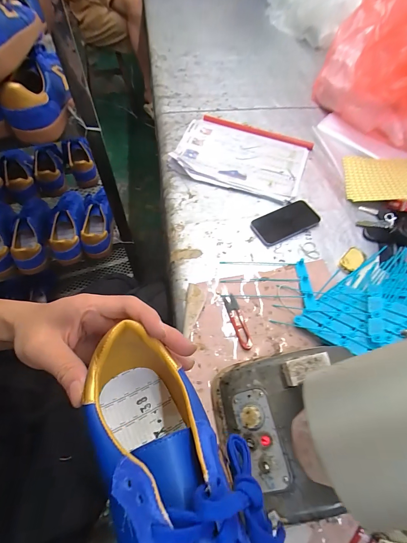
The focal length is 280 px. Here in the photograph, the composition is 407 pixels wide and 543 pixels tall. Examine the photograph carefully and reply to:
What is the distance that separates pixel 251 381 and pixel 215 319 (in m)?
0.131

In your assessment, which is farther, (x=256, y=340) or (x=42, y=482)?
(x=256, y=340)

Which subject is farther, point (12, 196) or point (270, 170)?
point (12, 196)

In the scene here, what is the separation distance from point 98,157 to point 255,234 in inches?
14.22

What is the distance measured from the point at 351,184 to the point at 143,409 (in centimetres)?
67.3

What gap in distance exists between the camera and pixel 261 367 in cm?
38.7

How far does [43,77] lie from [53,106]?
0.161ft

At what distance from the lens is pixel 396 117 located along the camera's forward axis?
27.92 inches

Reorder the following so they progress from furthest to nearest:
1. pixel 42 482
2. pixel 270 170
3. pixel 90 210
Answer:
1. pixel 90 210
2. pixel 270 170
3. pixel 42 482

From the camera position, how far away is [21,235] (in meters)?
0.770

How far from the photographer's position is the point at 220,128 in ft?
2.521

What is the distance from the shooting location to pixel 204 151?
2.318 ft

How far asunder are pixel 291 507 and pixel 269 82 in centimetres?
103.6

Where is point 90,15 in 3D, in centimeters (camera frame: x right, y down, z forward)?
(-66.3, -150.3, 163.2)

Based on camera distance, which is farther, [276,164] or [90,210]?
[90,210]

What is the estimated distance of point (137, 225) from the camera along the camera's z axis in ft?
4.803

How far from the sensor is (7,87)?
392 mm

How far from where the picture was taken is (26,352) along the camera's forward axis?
22.1 centimetres

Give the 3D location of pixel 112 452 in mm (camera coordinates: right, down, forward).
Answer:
(-53, 105, 161)

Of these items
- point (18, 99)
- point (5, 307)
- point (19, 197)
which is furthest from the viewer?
point (19, 197)

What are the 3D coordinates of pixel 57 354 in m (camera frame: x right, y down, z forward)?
(-0.117, 0.066, 0.222)

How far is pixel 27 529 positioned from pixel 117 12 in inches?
79.94

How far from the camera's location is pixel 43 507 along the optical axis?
32.8cm
